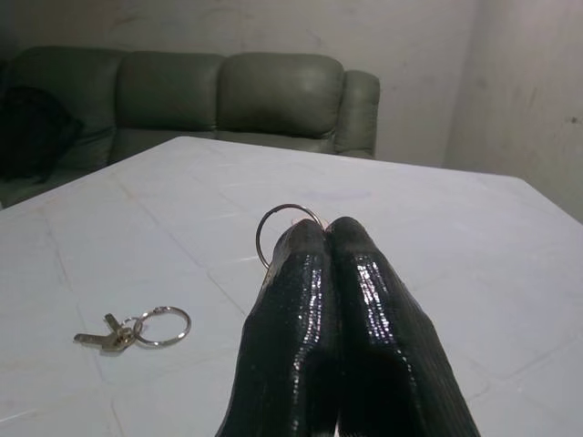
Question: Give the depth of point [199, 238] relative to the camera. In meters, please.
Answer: Looks like 0.421 meters.

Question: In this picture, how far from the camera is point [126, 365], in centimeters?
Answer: 24.7 centimeters, roughly.

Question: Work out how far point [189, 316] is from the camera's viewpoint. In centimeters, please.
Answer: Depth: 29.5 centimeters.

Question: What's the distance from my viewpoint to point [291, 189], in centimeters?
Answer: Estimated at 60.3 centimeters.

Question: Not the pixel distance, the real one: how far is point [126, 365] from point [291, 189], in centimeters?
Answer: Best guess: 39.9 centimeters.

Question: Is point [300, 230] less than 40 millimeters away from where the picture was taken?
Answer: no

